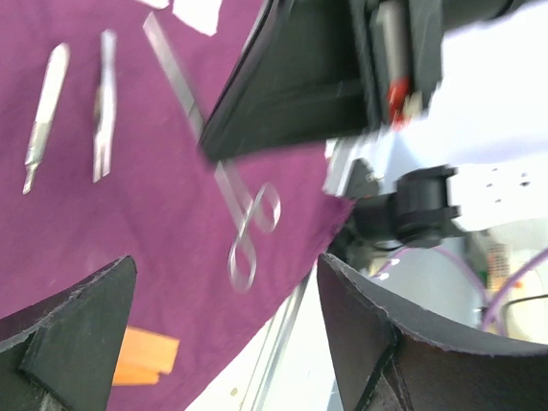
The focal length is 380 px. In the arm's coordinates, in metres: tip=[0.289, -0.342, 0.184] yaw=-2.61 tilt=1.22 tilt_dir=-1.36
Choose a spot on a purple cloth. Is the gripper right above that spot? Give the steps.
Purple cloth: pixel (11, 249)
Where the gripper would land: (80, 274)
Gap right in the image: about -0.046 m
Gap up in the image: about 0.014 m
Image right, in the arm's axes = (cos(yaw), sin(yaw)) = (cos(-2.61), sin(-2.61)) = (-0.862, -0.507)
Image up, in the arm's axes = (-sin(yaw), cos(yaw)) = (0.507, -0.862)
Move = gap right * image right + gap up * image up = -0.046 * (-0.862, -0.507) + 0.014 * (0.507, -0.862) = (0.047, 0.011) m
Goal = tip + move = (0.289, -0.342) + (0.047, 0.011) = (0.336, -0.331) m
Distance to move = sqrt(0.047^2 + 0.011^2) = 0.048 m
Lined up (within 0.02 m)? 0.048 >= 0.02, so no
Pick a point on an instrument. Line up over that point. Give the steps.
Instrument: pixel (246, 208)
Where the gripper would land: (80, 274)
Gap right in the image: about 0.164 m
Gap up in the image: about 0.075 m
Image right, in the arm's axes = (cos(yaw), sin(yaw)) = (cos(-2.61), sin(-2.61)) = (-0.862, -0.507)
Image up, in the arm's axes = (-sin(yaw), cos(yaw)) = (0.507, -0.862)
Move = gap right * image right + gap up * image up = 0.164 * (-0.862, -0.507) + 0.075 * (0.507, -0.862) = (-0.103, -0.148) m
Goal = tip + move = (0.289, -0.342) + (-0.103, -0.148) = (0.186, -0.490) m
Distance to move = sqrt((-0.103)^2 + (-0.148)^2) = 0.180 m
Lined up before moving (within 0.02 m)? 0.180 >= 0.02, so no
